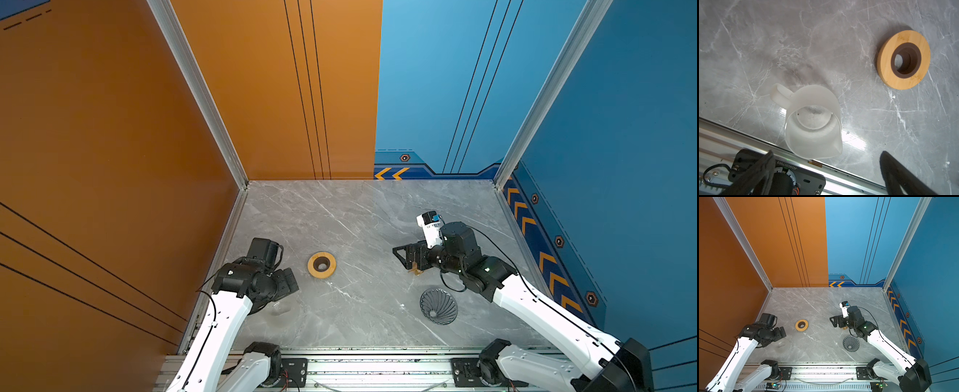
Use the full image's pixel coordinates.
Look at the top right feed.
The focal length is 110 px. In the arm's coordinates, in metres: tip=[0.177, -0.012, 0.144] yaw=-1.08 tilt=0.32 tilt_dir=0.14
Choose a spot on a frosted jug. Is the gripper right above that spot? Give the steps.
Frosted jug: pixel (812, 121)
Spot straight below the gripper: (819, 110)
Offset right in the image ≈ -0.014 m
Offset up in the image ≈ -0.023 m
Image right, in the arm's axes = (cos(yaw), sin(yaw)) = (cos(-1.08), sin(-1.08)) = (0.471, -0.882)
Image up, in the arm's axes = (-sin(yaw), cos(yaw)) = (0.882, 0.471)
Move = offset right × image right + offset up × image up = -0.014 × (0.471, -0.882) + (-0.023) × (0.882, 0.471) = (-0.027, 0.002) m
Goal = tip + move = (0.177, -0.012) + (-0.027, 0.002) = (0.150, -0.010) m
Length of the move = √((-0.027)² + 0.002²) = 0.027 m
Lined up (within 0.02 m)? 0.027 ≥ 0.02, so no
